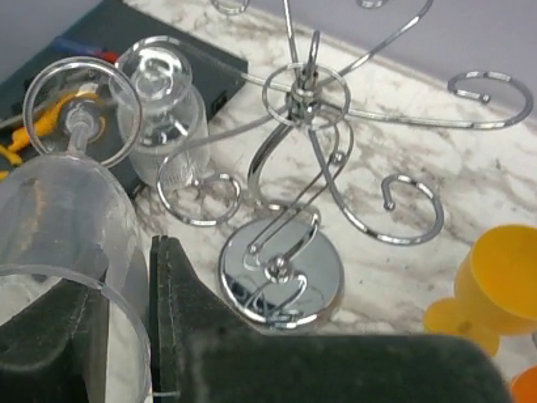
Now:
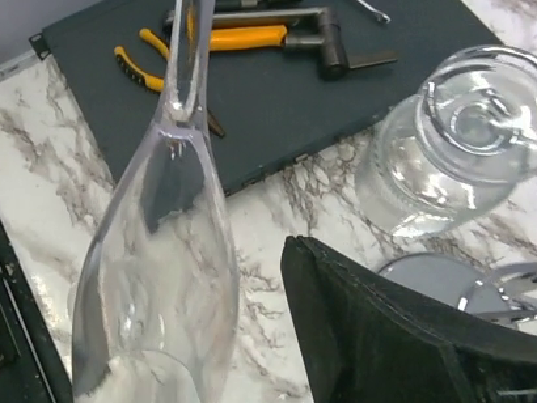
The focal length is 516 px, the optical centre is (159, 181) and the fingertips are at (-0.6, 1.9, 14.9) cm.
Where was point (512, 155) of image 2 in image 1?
[173, 91]
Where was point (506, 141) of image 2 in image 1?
[167, 84]
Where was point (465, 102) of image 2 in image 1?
[140, 76]
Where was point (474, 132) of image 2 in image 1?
[150, 88]
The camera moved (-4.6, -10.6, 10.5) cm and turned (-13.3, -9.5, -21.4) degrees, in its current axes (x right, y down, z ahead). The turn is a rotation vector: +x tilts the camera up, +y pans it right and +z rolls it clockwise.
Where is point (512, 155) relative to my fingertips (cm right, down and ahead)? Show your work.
Match in image 1: (173, 91)
Lens distortion: small
Corrected for the turn = (173, 91) rotated by (13.3, 9.5, 21.4) degrees = (321, -12)
Shift in x = 321 − 512 = -191 px
Pixels from centre = 321 − 159 = 162 px
Depth = (focal length × move right − pixels from centre × move ahead) ÷ shift = (516 × (-4.6) − 162 × 10.5) ÷ (-191) = (-2373.6 − 1701) ÷ (-191) = -4074.6 ÷ (-191) = 21.3 cm
Right of the camera ≈ 14.8 cm
Down from the camera ≈ -1.1 cm
From the fingertips = (right, down, depth) − fingertips = (14.8, -1.1, 21.3) − (-0.6, 1.9, 14.9) = (15.4, -3.0, 6.4) cm
Between the fingers? no
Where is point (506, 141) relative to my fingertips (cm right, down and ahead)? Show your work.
Match in image 1: (167, 84)
Lens distortion: small
Corrected for the turn = (167, 84) rotated by (13.3, 9.5, 21.4) degrees = (318, -22)
Shift in x = 318 − 506 = -188 px
Pixels from centre = 318 − 159 = 159 px
Depth = (focal length × move right − pixels from centre × move ahead) ÷ shift = (516 × (-4.6) − 159 × 10.5) ÷ (-188) = (-2373.6 − 1669.5) ÷ (-188) = -4043.1 ÷ (-188) = 21.5 cm
Right of the camera ≈ 14.7 cm
Down from the camera ≈ -1.7 cm
From the fingertips = (right, down, depth) − fingertips = (14.7, -1.7, 21.5) − (-0.6, 1.9, 14.9) = (15.3, -3.6, 6.6) cm
Between the fingers? no
